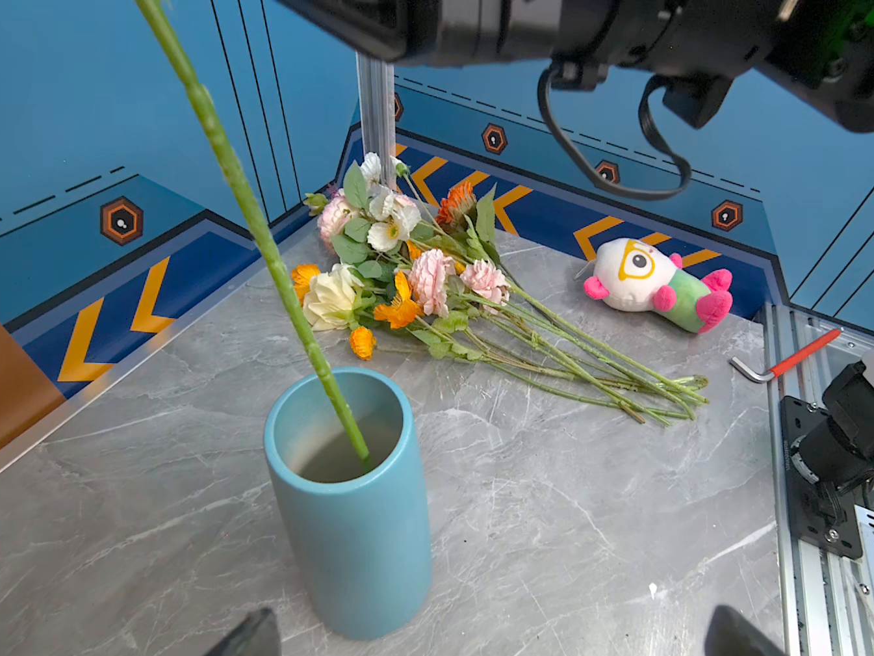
Which horizontal way, in image terms, does the blue vase need to be moved to align with the gripper? Answer: Right
With a reach of 36 inches from the fingertips, would the gripper be unable to touch the orange bloom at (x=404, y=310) without moving the arm? Answer: No
Image-space vertical direction needed to move the orange bloom onto the blue vase: up or down? Answer: Down
